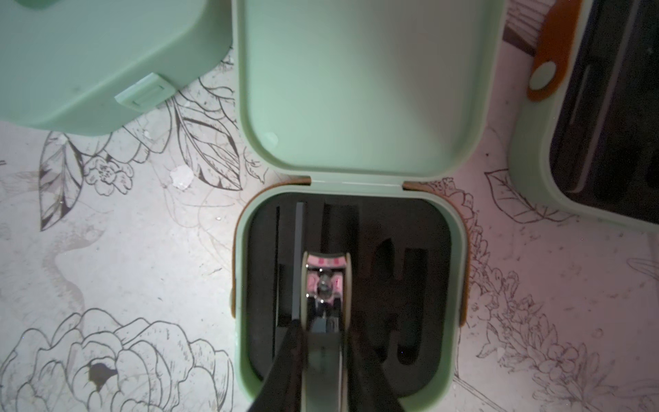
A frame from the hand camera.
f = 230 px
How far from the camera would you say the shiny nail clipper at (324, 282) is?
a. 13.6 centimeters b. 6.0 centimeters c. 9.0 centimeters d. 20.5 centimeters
c. 9.0 centimeters
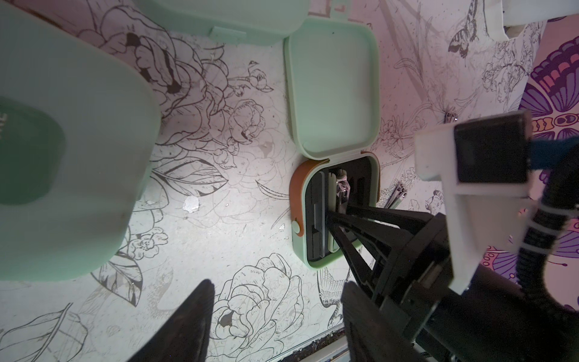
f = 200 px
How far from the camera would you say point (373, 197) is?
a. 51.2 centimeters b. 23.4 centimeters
b. 23.4 centimeters
